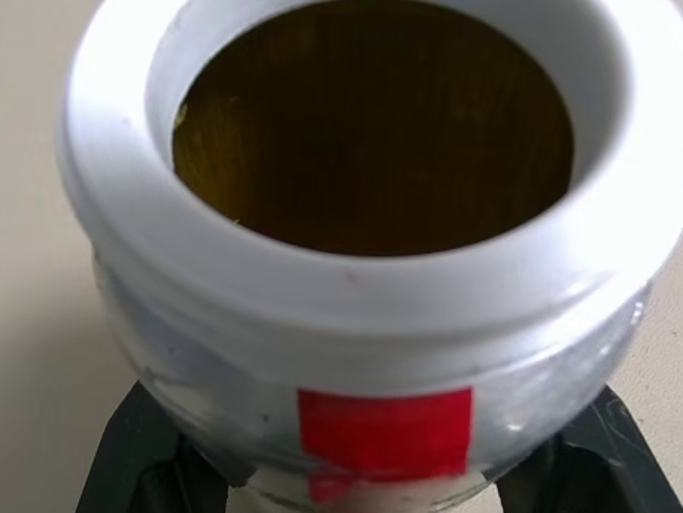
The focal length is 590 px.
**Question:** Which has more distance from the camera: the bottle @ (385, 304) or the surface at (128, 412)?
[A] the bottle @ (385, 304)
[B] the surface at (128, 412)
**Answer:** [B]

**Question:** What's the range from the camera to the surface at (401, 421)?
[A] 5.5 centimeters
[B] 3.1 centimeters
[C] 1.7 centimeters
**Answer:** [A]

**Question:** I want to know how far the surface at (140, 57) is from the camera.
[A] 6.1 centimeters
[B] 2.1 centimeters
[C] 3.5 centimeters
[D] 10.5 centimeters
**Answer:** [A]

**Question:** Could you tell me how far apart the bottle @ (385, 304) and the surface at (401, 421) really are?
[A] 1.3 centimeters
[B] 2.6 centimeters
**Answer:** [A]

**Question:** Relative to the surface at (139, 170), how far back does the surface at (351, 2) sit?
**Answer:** 2.2 centimeters

